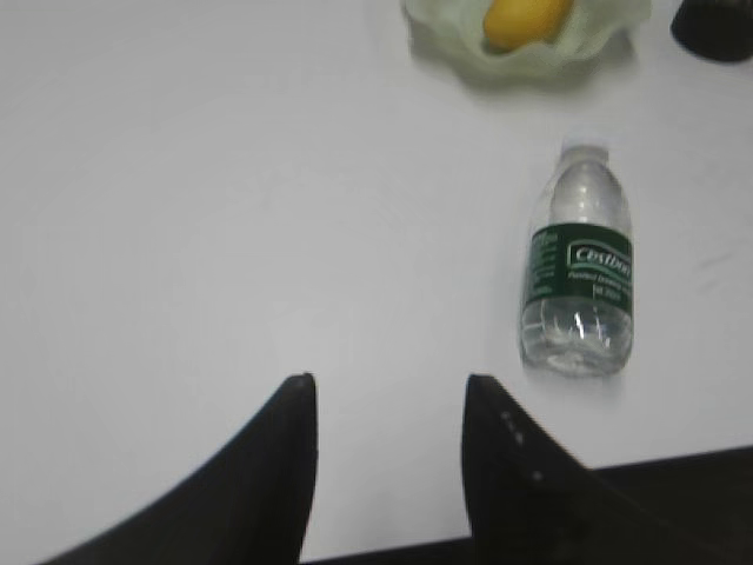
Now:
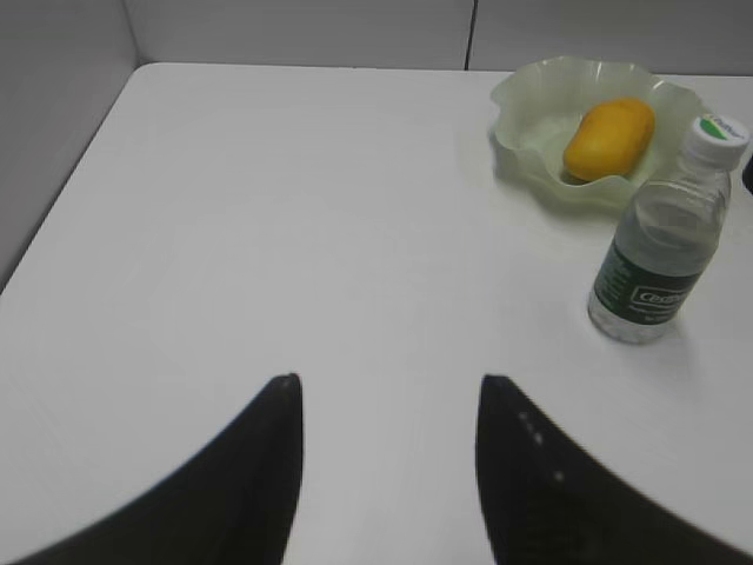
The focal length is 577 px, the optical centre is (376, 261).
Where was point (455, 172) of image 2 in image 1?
[366, 50]
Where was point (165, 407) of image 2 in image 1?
[64, 359]
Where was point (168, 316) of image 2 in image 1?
[52, 255]
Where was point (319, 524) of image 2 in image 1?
hidden
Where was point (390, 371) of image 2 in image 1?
[310, 288]
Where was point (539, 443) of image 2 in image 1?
on the gripper
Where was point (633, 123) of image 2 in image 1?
out of view
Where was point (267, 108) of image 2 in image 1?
out of view
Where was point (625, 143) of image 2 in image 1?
[548, 1]
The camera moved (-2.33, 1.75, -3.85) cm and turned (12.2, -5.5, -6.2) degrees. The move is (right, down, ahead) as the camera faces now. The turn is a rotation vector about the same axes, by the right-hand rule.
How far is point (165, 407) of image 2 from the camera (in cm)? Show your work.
In image 1: (64, 359)
Lens distortion: small
Corrected for the turn = (64, 359) rotated by (-12.2, 5.5, 6.2) degrees = (103, 451)
Parallax in x = 103 - 165 = -62 px
Pixels from centre = 103 - 376 = -273 px
Depth = (focal length × move right - pixels from centre × move ahead) / parallax = (577 × (-2.33) - (-273) × (-3.85)) / (-62) = (-1344.41 - 1051.05) / (-62) = -2395.46 / (-62) = 38.6 cm
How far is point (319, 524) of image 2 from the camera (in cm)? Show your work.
In image 1: hidden, so can't triangulate
Estimated depth ≈ 34.0 cm
